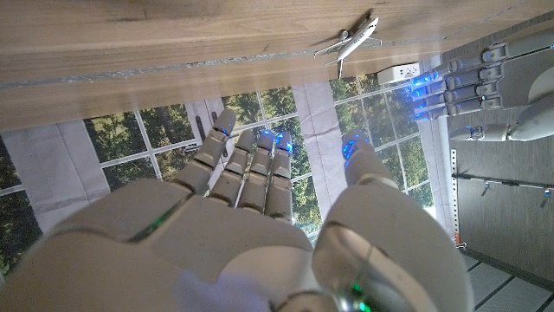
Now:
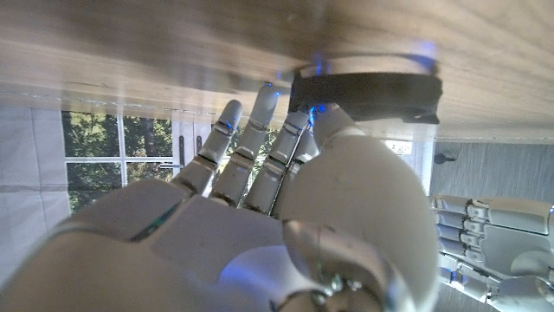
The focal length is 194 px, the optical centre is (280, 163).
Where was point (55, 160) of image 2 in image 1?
[92, 168]
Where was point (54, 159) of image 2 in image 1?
[91, 168]
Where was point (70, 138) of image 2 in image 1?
[99, 144]
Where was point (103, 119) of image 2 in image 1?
[122, 118]
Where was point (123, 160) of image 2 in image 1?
[151, 153]
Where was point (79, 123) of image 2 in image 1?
[102, 128]
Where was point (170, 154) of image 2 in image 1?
[192, 136]
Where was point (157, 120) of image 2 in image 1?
[171, 107]
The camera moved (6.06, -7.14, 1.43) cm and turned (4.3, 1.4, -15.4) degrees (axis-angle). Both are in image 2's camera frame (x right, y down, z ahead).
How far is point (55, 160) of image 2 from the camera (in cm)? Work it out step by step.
In image 1: (92, 168)
Lens distortion: small
Corrected for the turn = (92, 168) rotated by (-4.3, -1.4, 15.4) degrees = (87, 131)
Shift in x = 87 - 55 = 32 px
Pixels from centre = 87 - 280 = -193 px
Depth = (focal length × move right - pixels from centre × move ahead) / shift = (194 × 6.06 - (-193) × 1.43) / 32 = (1175.64 - (-275.99)) / 32 = 1451.63 / 32 = 45.4 cm
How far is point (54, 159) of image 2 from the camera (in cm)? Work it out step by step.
In image 1: (91, 168)
Lens distortion: small
Corrected for the turn = (91, 168) rotated by (-4.3, -1.4, 15.4) degrees = (86, 131)
Shift in x = 86 - 54 = 32 px
Pixels from centre = 86 - 280 = -194 px
Depth = (focal length × move right - pixels from centre × move ahead) / shift = (194 × 6.06 - (-194) × 1.43) / 32 = (1175.64 - (-277.42)) / 32 = 1453.06 / 32 = 45.4 cm
